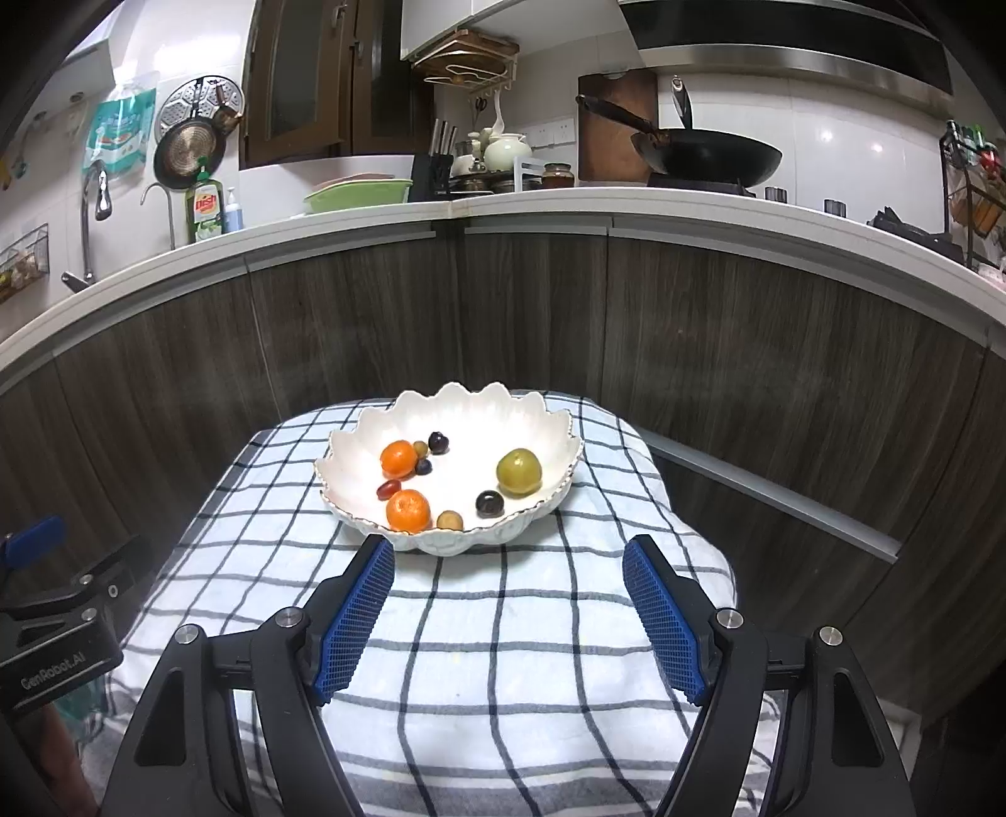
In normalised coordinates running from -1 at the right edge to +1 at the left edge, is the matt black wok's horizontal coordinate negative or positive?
negative
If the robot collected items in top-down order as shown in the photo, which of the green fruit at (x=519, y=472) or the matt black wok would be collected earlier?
the matt black wok
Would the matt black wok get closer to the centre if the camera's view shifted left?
no
